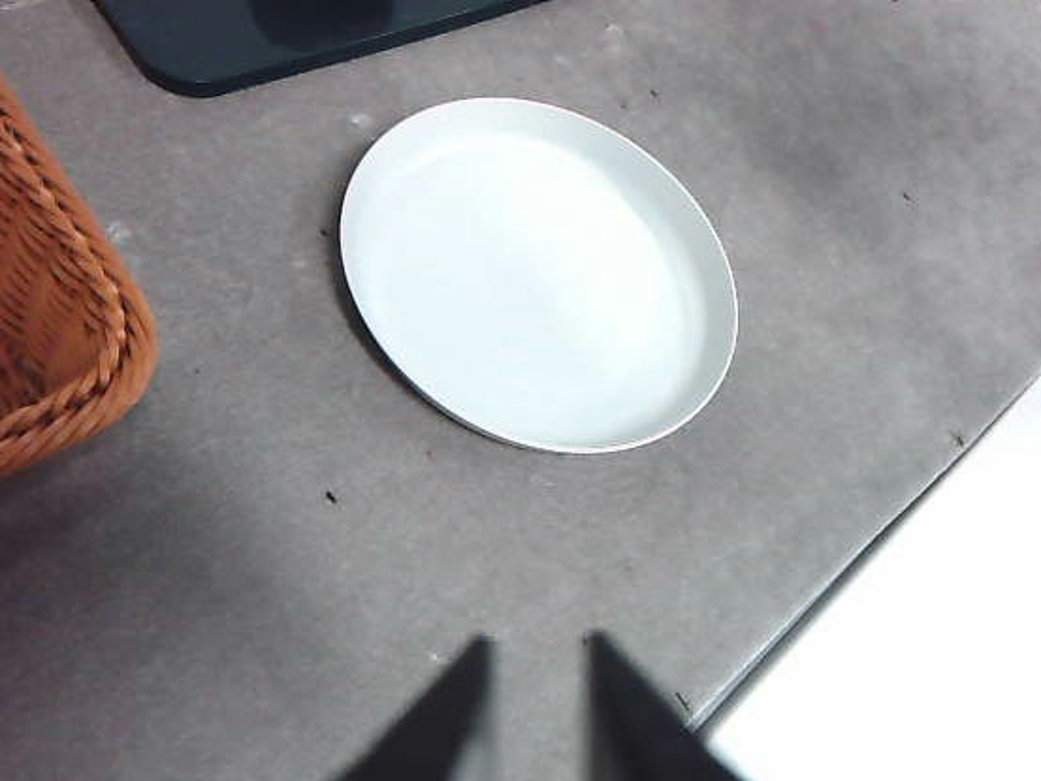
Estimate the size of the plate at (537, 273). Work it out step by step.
Real size ≈ 18.7 cm
Edges: (364, 160), (713, 393)
Size in the image = √((713 − 364)² + (393 − 160)²) = 420 px
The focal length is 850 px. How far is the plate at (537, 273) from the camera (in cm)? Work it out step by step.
Distance from the camera = focal length × real size ÷ size in the image = 850 × 18.7 ÷ 420 = 37.8 cm
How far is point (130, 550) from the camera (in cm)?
29.5
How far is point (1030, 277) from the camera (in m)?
0.528
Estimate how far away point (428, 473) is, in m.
0.344
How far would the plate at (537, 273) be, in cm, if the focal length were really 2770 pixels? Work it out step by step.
Distance from the camera = focal length × real size ÷ size in the image = 2770 × 18.7 ÷ 420 = 123.3 cm
